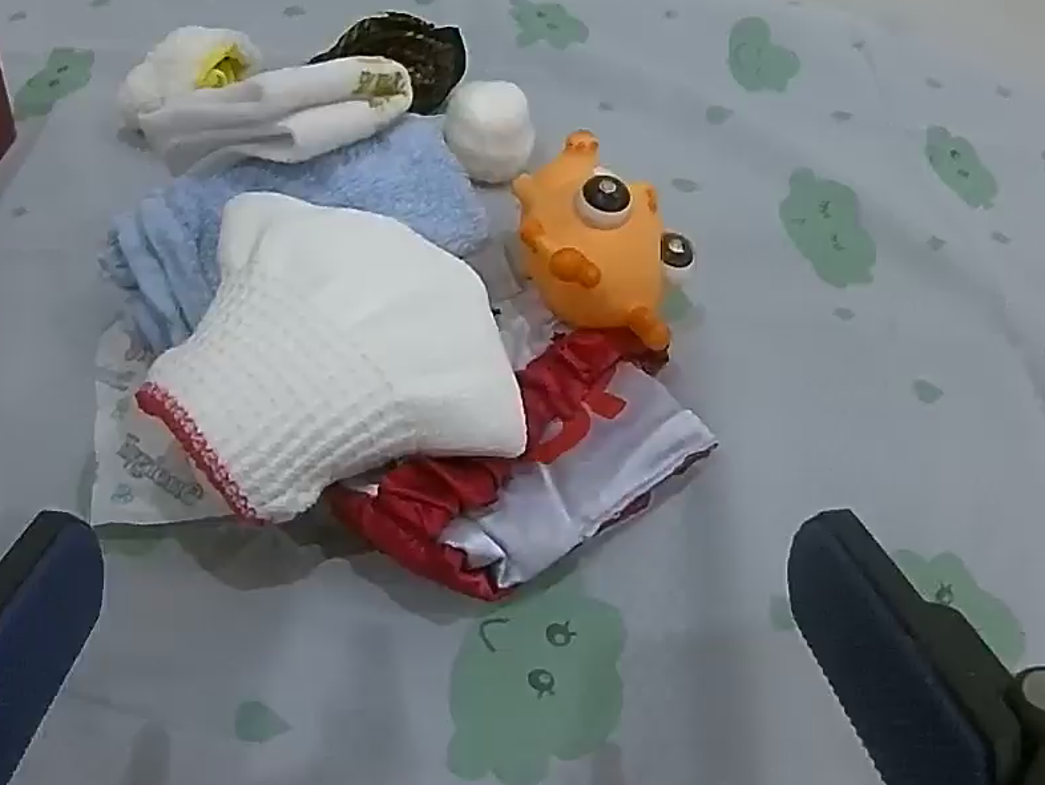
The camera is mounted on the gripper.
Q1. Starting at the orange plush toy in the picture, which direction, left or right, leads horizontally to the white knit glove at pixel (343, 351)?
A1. left

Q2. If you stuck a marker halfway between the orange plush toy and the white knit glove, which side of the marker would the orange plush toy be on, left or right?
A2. right

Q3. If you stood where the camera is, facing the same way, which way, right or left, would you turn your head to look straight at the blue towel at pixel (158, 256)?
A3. left

